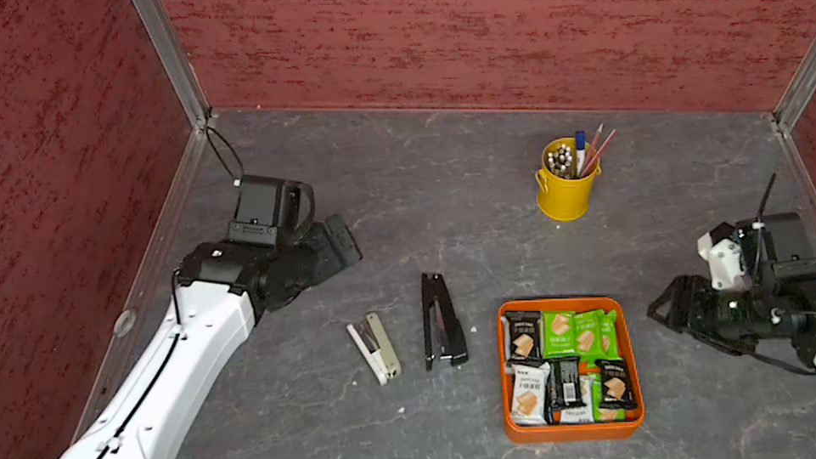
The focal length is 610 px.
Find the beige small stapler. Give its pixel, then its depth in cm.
(379, 355), 88.9 cm
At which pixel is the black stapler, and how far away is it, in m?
(444, 341), 0.908 m
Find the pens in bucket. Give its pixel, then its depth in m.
(578, 158), 1.040 m
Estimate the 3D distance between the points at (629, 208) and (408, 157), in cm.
41.8
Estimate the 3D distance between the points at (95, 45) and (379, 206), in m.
0.507
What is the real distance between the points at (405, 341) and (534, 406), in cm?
21.8
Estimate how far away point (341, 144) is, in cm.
118.5
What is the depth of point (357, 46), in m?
1.146
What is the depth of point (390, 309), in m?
0.963
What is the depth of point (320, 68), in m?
1.194
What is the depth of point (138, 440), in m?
0.431
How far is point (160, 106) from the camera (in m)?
1.145
